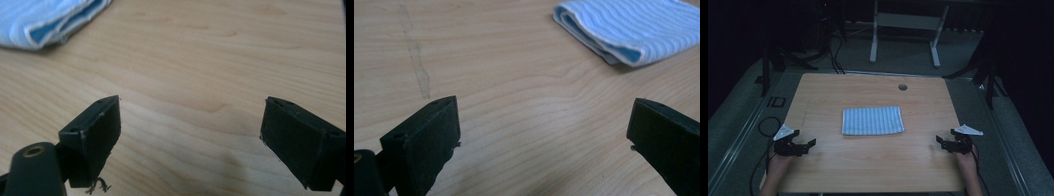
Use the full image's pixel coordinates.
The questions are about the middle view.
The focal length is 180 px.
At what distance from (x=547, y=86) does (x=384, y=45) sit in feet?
0.532

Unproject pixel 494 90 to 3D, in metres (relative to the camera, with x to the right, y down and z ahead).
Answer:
(-0.029, -0.007, 0.157)

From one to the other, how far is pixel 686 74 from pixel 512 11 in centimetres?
23.9

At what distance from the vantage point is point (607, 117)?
0.159 m

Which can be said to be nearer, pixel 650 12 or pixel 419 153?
pixel 419 153

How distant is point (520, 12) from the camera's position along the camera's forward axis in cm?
25.0

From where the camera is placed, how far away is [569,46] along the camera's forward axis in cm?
21.6

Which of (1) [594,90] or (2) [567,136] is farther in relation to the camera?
(1) [594,90]

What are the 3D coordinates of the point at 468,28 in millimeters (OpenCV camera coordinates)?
(-68, -81, 207)

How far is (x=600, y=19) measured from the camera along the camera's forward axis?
25.0cm

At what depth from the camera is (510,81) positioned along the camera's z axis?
16.7cm

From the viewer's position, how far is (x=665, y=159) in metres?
0.070

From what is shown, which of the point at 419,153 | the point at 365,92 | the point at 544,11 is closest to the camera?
the point at 419,153

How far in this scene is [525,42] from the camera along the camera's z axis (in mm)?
208

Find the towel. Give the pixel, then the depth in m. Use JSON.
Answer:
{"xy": [636, 31], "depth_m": 0.253}

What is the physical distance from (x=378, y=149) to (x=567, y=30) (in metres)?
0.232

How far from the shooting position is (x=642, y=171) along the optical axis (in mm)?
132
